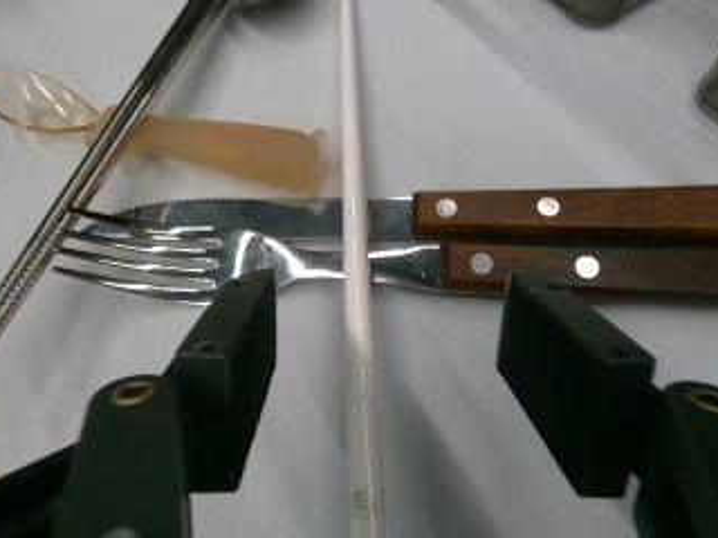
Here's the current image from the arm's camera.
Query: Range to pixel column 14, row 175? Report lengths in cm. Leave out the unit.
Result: 16.8
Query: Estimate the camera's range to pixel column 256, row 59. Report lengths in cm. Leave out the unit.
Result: 18.4
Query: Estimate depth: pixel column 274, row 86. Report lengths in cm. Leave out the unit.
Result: 17.7
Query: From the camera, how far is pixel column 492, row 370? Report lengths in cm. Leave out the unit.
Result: 12.7
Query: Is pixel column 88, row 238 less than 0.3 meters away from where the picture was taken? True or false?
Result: true
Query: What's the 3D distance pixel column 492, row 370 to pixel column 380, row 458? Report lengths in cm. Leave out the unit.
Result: 3.6
